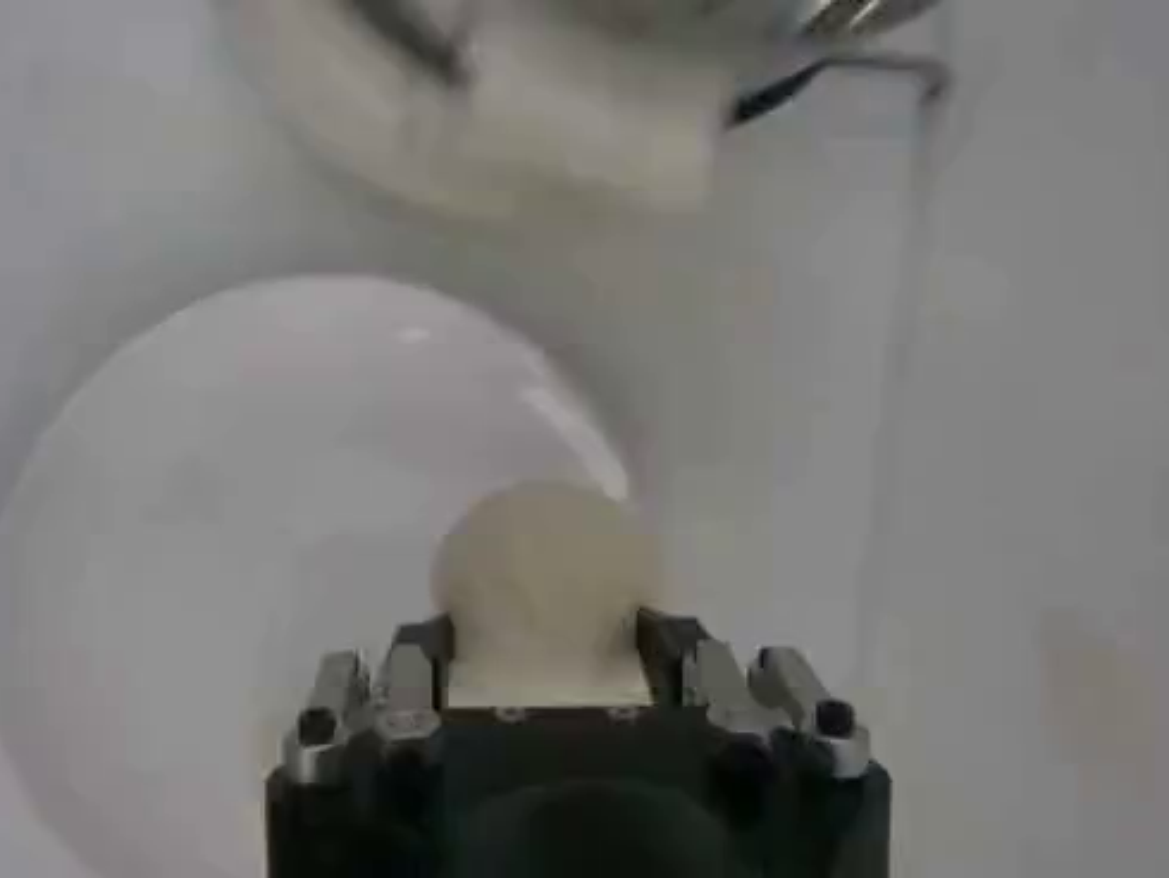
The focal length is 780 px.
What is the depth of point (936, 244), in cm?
52.2
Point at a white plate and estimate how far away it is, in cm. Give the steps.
Position in the image: (199, 549)
Edge pixels: (26, 784), (476, 310)
Size in pixels = √((476 − 26)² + (784 − 310)²) = 654 px
Real size ≈ 29.2 cm
Depth = focal length × real size ÷ size in pixels = 780 × 29.2 ÷ 654 = 34.8 cm
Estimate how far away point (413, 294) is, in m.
0.376
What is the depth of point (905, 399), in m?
0.512
